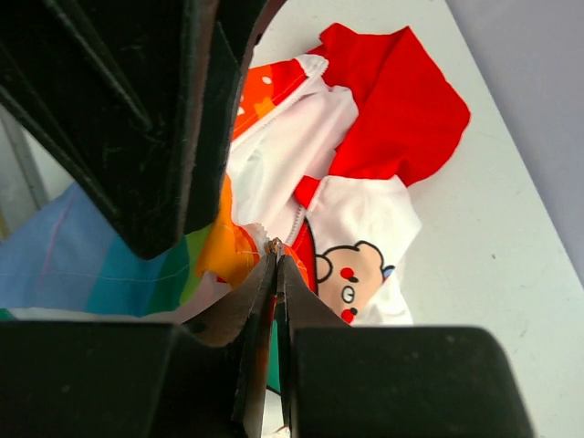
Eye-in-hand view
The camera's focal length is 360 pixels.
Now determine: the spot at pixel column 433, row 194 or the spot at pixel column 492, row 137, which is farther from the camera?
The spot at pixel column 492, row 137, I'd say.
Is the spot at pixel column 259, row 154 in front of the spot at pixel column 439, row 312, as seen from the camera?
yep
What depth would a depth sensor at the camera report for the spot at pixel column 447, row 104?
Approximately 49.2 cm.
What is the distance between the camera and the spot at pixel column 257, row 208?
Maybe 31.5 cm.
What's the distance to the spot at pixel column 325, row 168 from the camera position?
The depth is 36.7 cm.
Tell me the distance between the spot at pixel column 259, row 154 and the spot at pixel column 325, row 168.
Estimated: 7.4 cm.
